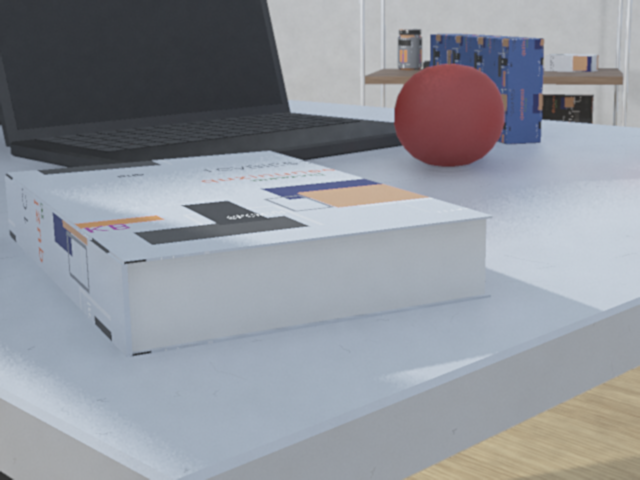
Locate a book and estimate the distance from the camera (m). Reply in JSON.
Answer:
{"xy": [239, 246], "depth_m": 0.361}

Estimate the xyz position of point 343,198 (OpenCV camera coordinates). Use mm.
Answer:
(10, -18, 447)

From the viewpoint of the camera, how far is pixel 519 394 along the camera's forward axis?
0.36 metres

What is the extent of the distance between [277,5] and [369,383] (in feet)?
13.40

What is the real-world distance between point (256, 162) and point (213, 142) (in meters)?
0.26

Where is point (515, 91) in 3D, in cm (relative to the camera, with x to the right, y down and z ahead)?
(16.1, -12.2, 84.7)

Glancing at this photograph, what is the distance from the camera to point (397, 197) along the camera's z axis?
17.63 inches

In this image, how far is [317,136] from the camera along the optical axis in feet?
2.73

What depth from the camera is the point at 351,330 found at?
37.4 centimetres

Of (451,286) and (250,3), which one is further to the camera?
(250,3)

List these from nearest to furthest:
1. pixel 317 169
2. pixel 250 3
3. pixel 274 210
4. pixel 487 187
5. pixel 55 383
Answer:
pixel 55 383
pixel 274 210
pixel 317 169
pixel 487 187
pixel 250 3

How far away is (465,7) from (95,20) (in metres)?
3.39

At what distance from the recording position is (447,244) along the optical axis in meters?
0.40

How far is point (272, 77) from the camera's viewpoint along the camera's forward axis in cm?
102.0

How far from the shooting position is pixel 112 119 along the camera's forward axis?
2.936 ft

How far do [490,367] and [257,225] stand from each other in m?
0.11

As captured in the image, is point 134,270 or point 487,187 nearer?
point 134,270

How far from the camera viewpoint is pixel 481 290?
41.3 cm
